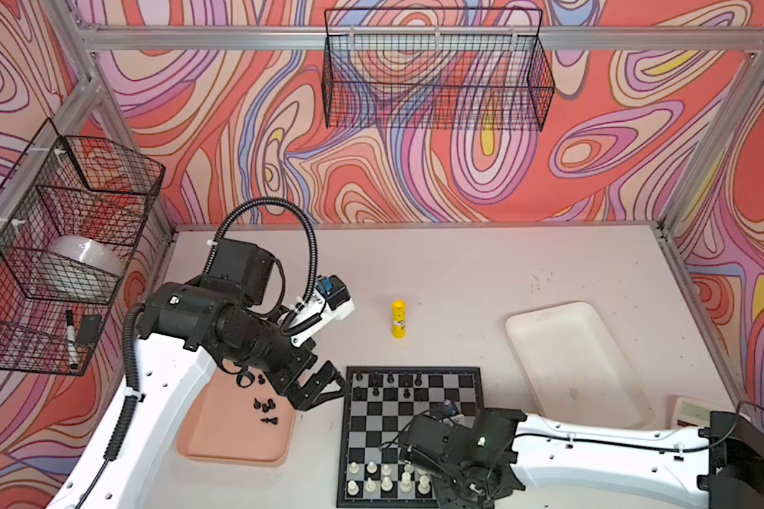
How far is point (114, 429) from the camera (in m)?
0.431
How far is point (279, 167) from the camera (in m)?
1.151
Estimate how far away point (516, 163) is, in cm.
116.3
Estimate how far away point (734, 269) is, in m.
1.041
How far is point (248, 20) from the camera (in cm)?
91.8
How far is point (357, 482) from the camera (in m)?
0.829
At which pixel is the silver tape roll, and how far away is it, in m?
(87, 251), 0.748 m
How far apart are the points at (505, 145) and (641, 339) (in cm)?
48.8
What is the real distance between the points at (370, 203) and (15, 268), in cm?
71.3
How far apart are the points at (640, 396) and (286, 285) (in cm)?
67.2
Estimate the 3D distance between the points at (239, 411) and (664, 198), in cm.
104.9
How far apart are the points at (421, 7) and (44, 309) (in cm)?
77.2
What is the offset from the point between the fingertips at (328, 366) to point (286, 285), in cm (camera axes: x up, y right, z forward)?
11.3, -3.7, -10.1
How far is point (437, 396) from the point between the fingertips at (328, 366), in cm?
29.4
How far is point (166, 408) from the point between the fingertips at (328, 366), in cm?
29.6
